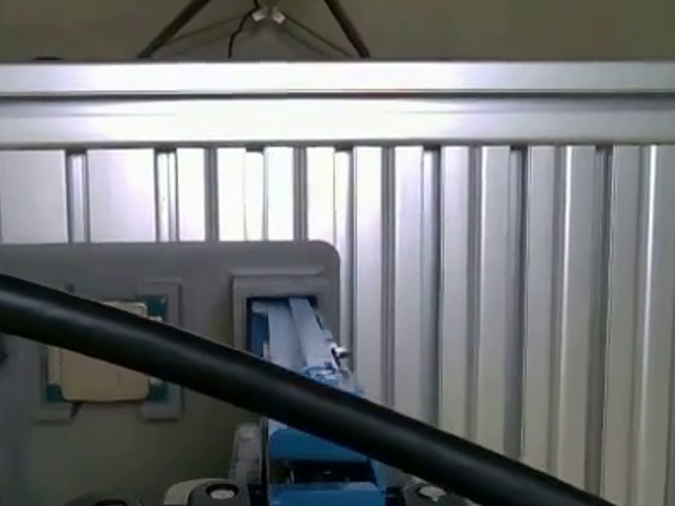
depth from camera for pixel 4,113

28.1 cm

depth from camera for pixel 142,154

29.1 cm

depth from camera for pixel 583,257

32.6 cm

depth from camera for pixel 576,52

124.2 cm

depth from camera for pixel 595,159

32.7 cm

